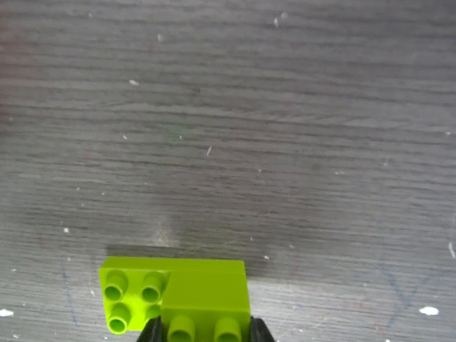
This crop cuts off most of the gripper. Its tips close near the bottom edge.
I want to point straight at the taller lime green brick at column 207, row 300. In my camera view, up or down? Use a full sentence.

For the fingers to point right at the taller lime green brick at column 207, row 300, the wrist-cam view says move up.

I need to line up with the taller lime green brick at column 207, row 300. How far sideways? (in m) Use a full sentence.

I need to move sideways to line up with the taller lime green brick at column 207, row 300, and the move is 0.003 metres left.

